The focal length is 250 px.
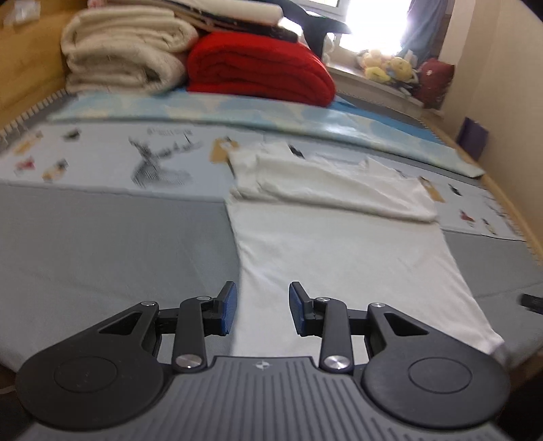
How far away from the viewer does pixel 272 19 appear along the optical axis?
713 millimetres

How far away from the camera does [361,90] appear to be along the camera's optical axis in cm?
127.1

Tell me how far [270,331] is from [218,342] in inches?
2.44

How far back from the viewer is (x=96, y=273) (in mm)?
280

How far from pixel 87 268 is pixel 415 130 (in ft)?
4.853

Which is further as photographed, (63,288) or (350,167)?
(350,167)

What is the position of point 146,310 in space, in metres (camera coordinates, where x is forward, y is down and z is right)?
(0.084, 0.032, -0.045)

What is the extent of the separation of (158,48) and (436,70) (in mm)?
1624

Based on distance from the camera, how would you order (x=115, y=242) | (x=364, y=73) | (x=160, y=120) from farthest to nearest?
(x=364, y=73), (x=160, y=120), (x=115, y=242)

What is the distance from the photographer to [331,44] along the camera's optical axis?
3.873 feet

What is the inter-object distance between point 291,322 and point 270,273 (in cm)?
7.2

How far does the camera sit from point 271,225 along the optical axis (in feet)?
1.319

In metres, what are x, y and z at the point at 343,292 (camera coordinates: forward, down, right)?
(0.329, 0.092, 0.109)

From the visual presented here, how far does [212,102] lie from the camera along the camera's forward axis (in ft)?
2.547

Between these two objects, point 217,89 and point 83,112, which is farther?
point 217,89

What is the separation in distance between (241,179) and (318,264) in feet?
0.699

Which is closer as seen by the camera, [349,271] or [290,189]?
[349,271]

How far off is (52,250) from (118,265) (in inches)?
5.04

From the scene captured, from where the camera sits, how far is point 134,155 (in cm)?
48.8

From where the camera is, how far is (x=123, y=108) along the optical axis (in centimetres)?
66.0

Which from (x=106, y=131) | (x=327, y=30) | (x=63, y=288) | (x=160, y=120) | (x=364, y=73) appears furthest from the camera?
(x=364, y=73)

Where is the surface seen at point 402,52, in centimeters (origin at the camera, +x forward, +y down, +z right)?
(141.1, -137.2, 108.4)

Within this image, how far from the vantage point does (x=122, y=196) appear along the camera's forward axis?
0.392 metres
